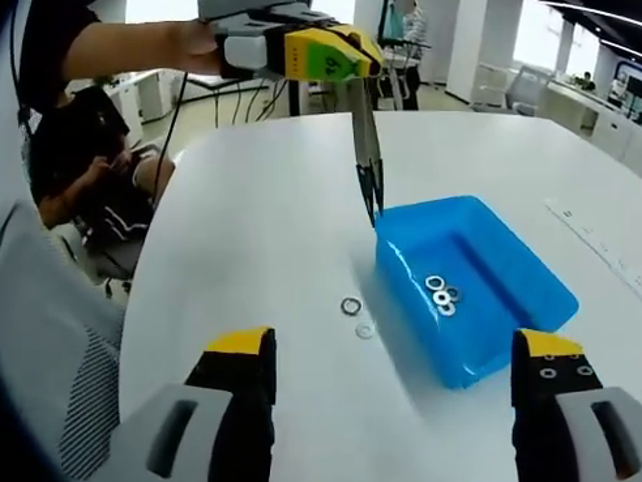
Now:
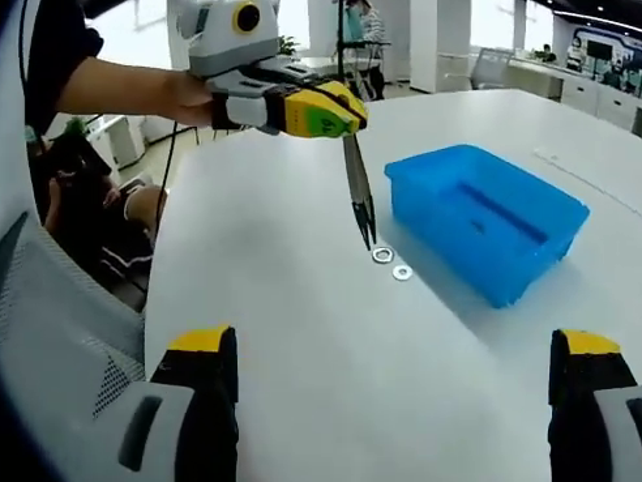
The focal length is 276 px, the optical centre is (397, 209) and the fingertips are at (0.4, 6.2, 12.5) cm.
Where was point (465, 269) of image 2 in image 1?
[428, 344]
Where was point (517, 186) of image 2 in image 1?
[510, 255]
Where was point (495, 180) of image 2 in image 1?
[490, 241]
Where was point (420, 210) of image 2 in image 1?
[398, 272]
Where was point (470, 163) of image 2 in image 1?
[467, 216]
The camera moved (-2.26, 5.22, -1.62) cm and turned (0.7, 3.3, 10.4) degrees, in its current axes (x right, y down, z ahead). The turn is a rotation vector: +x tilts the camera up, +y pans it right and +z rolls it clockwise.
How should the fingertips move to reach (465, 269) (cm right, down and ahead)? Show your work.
In image 1: (428, 344)
Lens distortion: too large to triangulate
Depth: about 20.8 cm
Right of the camera: about 5.3 cm
Down from the camera: about 4.7 cm
From the fingertips = (right, down, depth) - fingertips = (5.3, 4.7, 20.8) - (0.4, 6.2, 12.5) = (4.9, -1.5, 8.3) cm
Would the fingertips close on that exact spot? no
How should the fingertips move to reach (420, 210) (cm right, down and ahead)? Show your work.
In image 1: (398, 272)
Lens distortion: small
With the camera's turn undone = (398, 272) rotated by (-0.7, -3.3, -10.4) degrees = (394, 276)
Parallax in y = 276 - 210 = 66 px
Pixels from centre = 276 - 209 = 67 px
Depth = (focal length * move down - pixels from centre * move ahead) / parallax = (276 * 5.22 - 67 * (-1.62)) / 66 = (1440.72 - (-108.54)) / 66 = 1549.26 / 66 = 23.5 cm
Right of the camera = (x - centre x) * depth / focal length = (420 - 397) * 23.5 / 276 = 2.0 cm
Down from the camera = (y - centre y) * depth / focal length = (210 - 209) * 23.5 / 276 = 0.1 cm
From the fingertips = (right, down, depth) - fingertips = (2.0, 0.1, 23.5) - (0.4, 6.2, 12.5) = (1.6, -6.1, 11.0) cm
Would the fingertips close on that exact spot? no
